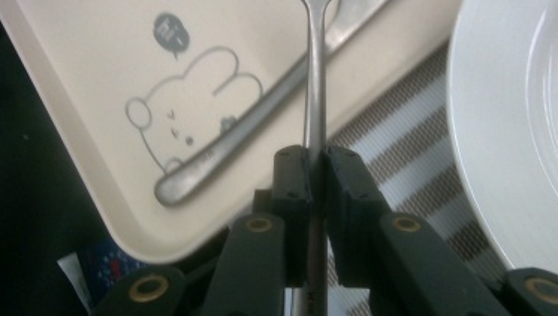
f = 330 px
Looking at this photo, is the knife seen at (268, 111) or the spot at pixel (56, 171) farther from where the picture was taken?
spot at pixel (56, 171)
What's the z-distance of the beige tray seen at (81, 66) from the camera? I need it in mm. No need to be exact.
207
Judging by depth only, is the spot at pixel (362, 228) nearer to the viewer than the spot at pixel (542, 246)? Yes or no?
yes
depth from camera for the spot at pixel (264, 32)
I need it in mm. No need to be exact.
175
